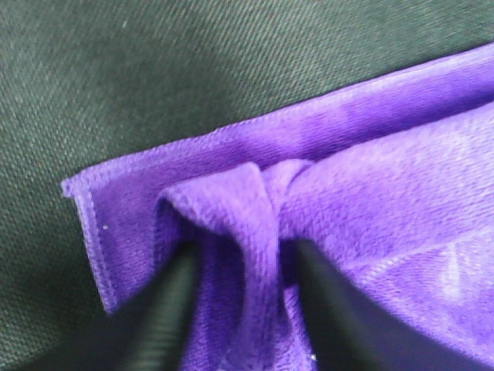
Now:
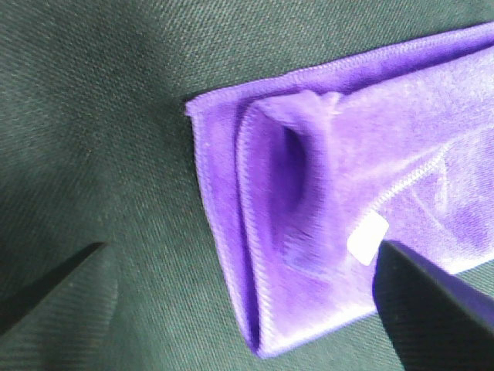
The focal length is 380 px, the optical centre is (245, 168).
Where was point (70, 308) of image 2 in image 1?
on the gripper
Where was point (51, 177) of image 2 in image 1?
out of view
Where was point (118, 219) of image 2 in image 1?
out of view
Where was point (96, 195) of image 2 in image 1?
out of view
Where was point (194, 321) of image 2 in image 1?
out of view
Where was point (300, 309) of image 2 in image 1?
out of view
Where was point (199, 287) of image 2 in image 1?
out of view
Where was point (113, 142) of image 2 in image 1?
out of view
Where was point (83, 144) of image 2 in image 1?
out of view
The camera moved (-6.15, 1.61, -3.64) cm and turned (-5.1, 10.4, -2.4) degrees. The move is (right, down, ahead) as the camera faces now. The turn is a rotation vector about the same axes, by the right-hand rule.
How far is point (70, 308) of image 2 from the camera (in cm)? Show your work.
Match in image 1: it moves with the camera, so can't triangulate
Depth ~ 8.8 cm
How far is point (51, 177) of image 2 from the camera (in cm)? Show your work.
Match in image 1: out of view, so can't triangulate
Depth ~ 14.3 cm
